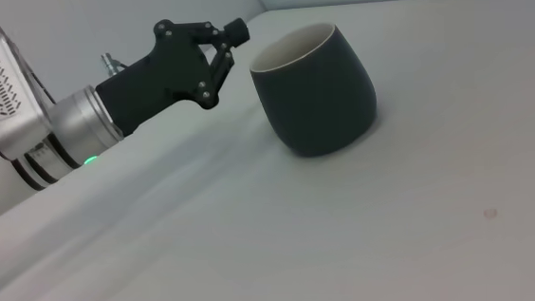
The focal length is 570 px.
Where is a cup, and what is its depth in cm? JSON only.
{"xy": [312, 83], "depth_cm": 44.7}
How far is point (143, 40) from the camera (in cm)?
88.1
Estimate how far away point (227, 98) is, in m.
0.699
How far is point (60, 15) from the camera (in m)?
0.819
